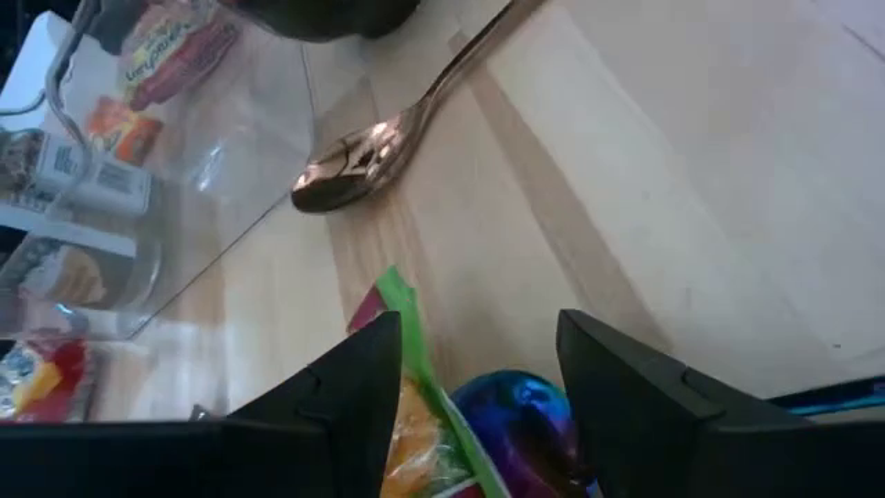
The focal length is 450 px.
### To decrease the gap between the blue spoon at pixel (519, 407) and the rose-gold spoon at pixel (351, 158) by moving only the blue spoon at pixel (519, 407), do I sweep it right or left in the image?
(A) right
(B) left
(B) left

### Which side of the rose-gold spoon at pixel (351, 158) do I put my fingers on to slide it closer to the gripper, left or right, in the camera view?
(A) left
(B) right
(A) left

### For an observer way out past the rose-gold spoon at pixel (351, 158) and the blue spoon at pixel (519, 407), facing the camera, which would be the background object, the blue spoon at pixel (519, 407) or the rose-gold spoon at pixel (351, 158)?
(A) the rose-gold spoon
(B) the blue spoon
(B) the blue spoon

